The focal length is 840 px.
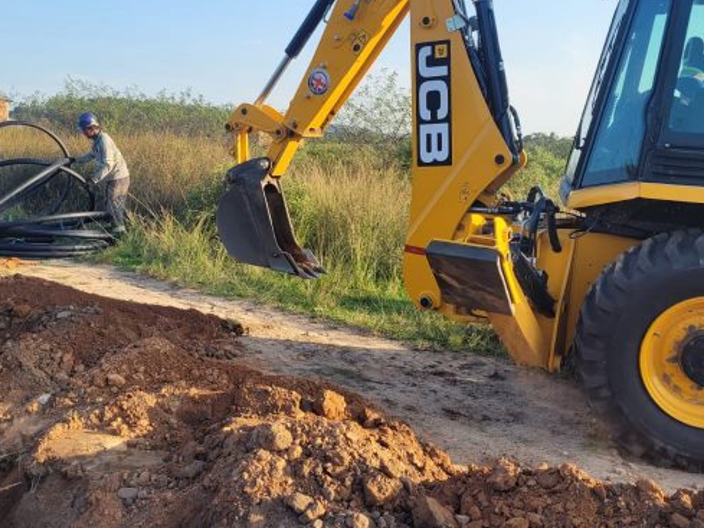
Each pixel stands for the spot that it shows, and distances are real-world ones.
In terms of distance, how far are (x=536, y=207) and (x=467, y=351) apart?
6.75ft

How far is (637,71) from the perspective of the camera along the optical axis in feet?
15.5

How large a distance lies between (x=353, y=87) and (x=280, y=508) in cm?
321

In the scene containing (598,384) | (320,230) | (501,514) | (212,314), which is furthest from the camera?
(320,230)

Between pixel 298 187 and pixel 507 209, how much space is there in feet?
17.9

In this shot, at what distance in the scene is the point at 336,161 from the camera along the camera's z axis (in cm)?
1320

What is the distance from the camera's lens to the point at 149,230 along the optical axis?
10502mm

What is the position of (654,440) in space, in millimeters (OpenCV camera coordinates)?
(1556, 909, 4443)

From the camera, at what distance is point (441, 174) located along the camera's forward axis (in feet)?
16.6

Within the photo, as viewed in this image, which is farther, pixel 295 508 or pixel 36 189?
pixel 36 189

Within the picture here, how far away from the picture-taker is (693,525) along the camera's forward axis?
286 cm

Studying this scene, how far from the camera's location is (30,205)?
1298 centimetres

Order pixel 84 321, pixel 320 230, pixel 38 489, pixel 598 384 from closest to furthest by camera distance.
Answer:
pixel 38 489
pixel 598 384
pixel 84 321
pixel 320 230

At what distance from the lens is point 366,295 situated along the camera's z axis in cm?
841

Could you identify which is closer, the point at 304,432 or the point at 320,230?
the point at 304,432

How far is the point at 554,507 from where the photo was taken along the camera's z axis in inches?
117

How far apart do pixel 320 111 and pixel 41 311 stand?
2241 mm

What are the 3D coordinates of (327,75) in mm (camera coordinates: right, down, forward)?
(-160, -1222, 5359)

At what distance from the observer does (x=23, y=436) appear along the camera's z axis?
403cm

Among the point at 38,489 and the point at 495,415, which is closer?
the point at 38,489

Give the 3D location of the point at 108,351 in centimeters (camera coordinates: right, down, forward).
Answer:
(-144, 52, 493)

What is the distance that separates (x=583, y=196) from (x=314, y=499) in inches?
101

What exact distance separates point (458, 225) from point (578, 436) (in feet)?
4.57
